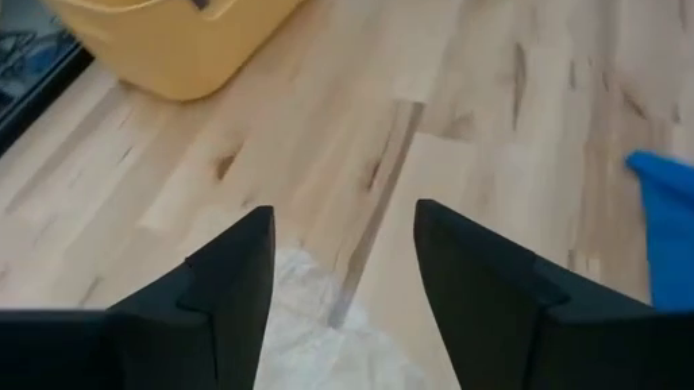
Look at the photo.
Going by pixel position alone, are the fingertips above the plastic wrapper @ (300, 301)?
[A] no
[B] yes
B
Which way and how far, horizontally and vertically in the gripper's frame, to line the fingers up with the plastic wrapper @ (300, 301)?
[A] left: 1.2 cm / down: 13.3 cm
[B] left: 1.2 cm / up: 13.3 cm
A
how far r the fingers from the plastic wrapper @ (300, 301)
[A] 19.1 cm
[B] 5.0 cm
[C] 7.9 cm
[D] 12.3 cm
A
